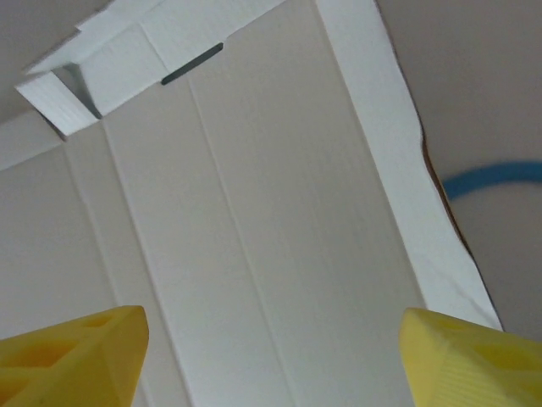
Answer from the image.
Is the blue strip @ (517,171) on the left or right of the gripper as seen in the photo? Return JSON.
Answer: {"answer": "right"}
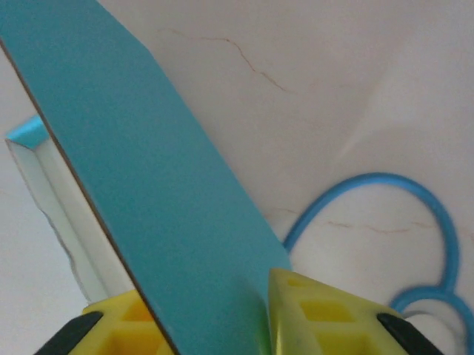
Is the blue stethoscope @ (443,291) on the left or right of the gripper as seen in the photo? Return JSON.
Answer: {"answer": "right"}
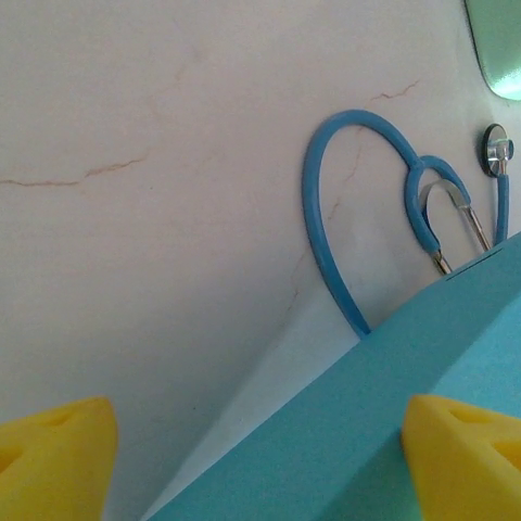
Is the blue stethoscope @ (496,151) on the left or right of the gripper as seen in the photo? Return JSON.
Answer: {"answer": "right"}
